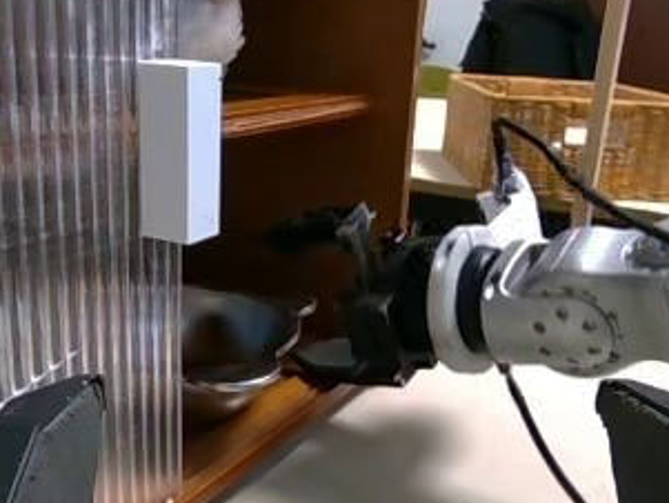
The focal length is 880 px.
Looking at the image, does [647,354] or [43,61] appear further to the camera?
[647,354]

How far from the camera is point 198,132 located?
291 millimetres

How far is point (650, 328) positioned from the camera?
33.9 cm

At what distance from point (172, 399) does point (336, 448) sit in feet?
0.413

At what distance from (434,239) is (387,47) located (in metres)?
0.128

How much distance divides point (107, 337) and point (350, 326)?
0.495 feet

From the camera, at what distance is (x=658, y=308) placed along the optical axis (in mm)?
334

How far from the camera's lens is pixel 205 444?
1.295 feet

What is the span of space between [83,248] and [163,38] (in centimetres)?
7.5

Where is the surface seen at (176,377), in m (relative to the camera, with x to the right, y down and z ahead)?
(-0.061, 0.048, 0.332)

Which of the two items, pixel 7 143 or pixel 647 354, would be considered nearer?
pixel 7 143

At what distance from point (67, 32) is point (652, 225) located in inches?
8.57

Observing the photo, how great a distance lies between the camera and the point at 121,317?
294 mm

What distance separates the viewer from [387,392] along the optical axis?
0.499 meters

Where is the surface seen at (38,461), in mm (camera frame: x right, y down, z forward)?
(-28, 20, 81)

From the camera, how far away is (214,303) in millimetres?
477

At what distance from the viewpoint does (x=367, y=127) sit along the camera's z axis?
1.645ft

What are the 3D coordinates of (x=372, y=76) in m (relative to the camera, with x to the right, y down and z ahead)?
(0.020, -0.094, 0.493)

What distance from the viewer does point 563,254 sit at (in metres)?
0.360

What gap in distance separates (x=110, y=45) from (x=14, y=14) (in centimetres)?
4.0
